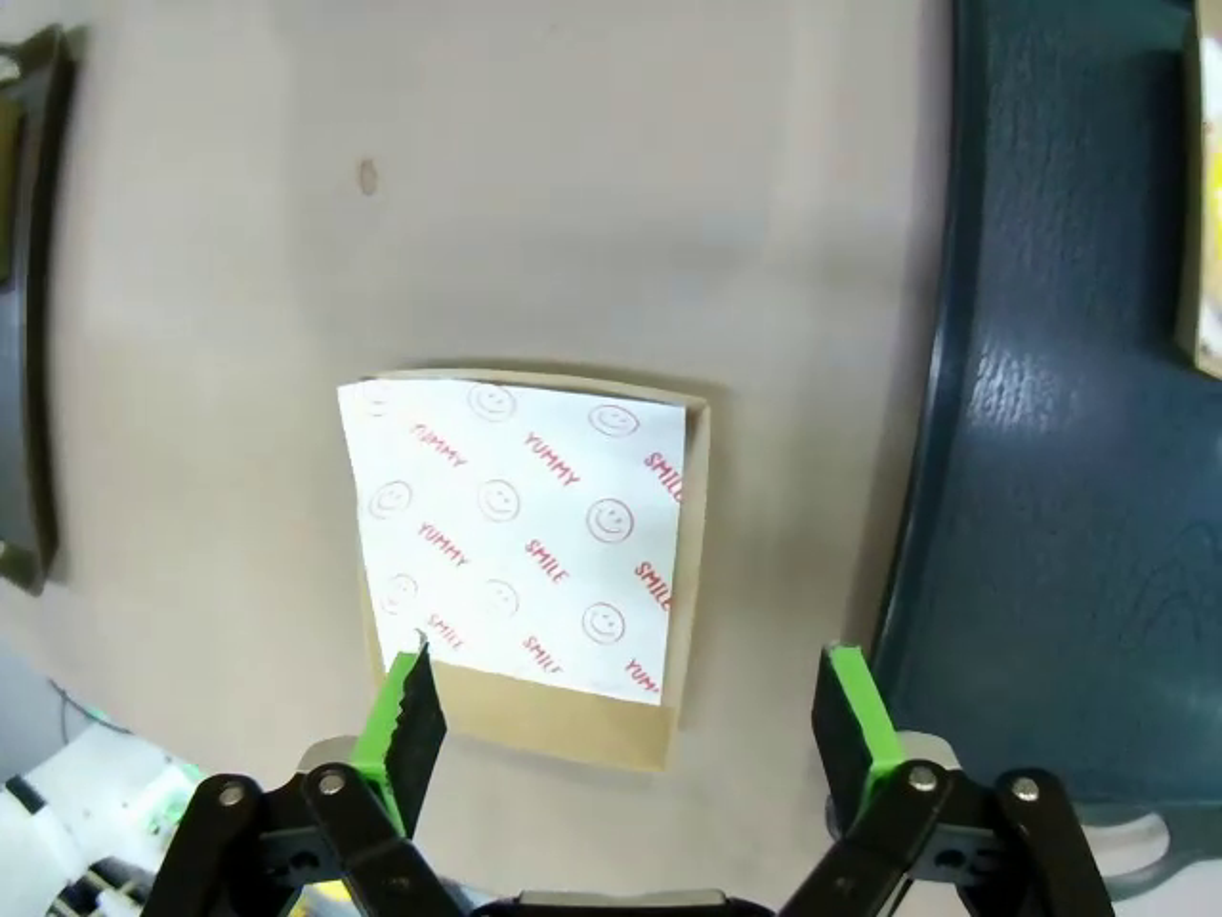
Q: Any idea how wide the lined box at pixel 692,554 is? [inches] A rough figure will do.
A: 5 inches
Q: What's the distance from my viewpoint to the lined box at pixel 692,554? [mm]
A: 260 millimetres
